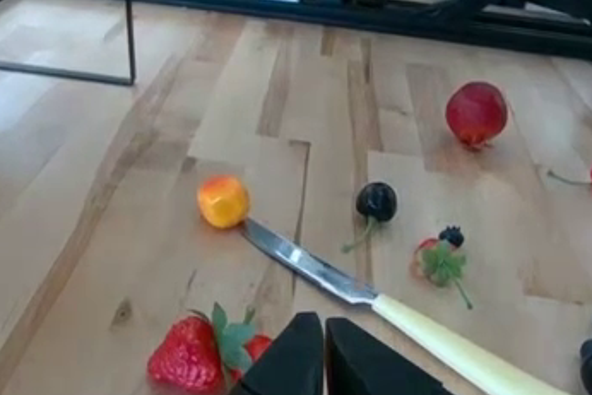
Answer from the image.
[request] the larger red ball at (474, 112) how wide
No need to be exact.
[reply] 47 mm
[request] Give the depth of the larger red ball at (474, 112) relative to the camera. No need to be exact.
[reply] 428 mm
